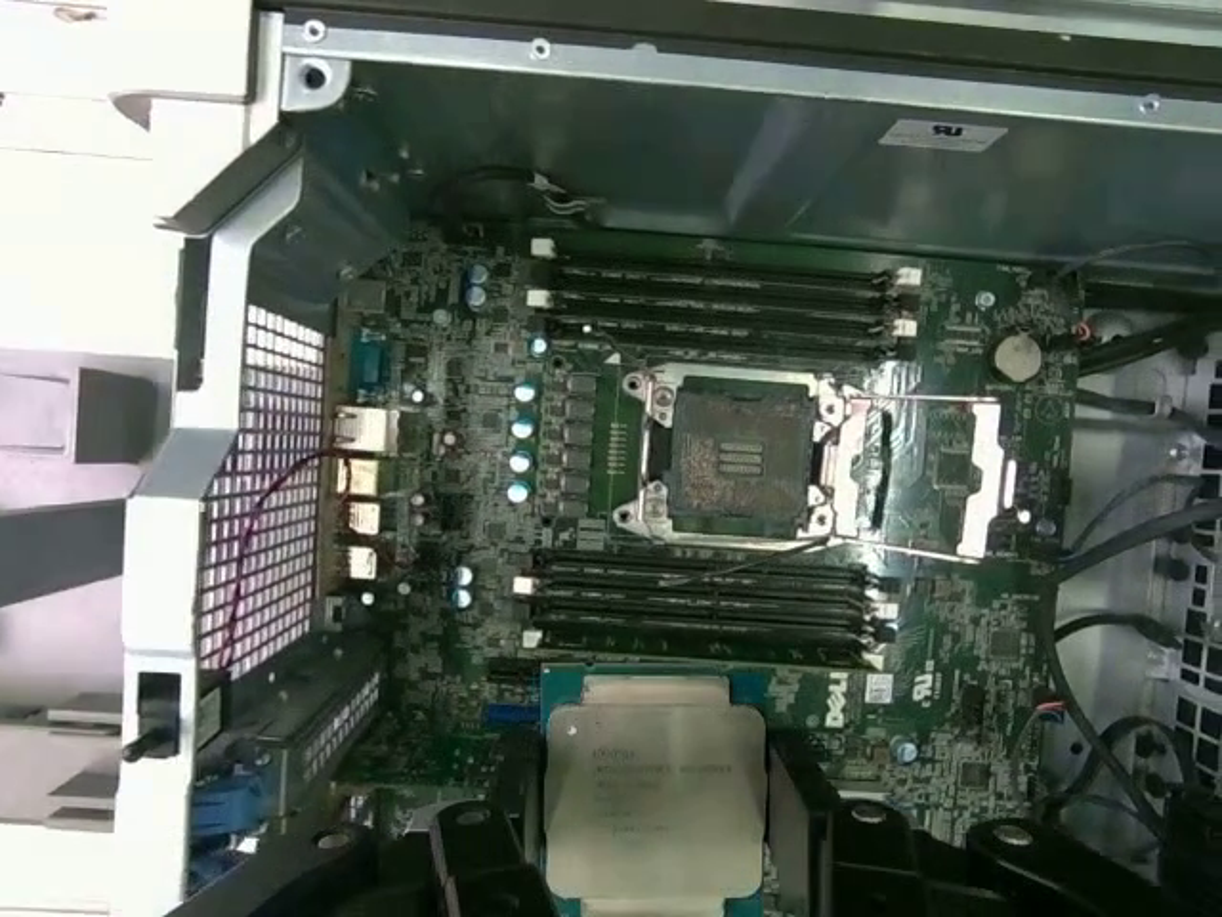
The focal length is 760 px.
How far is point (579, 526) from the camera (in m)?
0.322
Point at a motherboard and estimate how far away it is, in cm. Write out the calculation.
Location: (770, 467)
Opposite edges: (337, 520), (1059, 543)
Size in pixels = √((1059 - 337)² + (543 - 520)²) = 722 px
True size ≈ 30.6 cm
Distance = focal length × true size / size in pixels = 760 × 30.6 / 722 = 32.2 cm
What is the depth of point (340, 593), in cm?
30.3
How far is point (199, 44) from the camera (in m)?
0.164
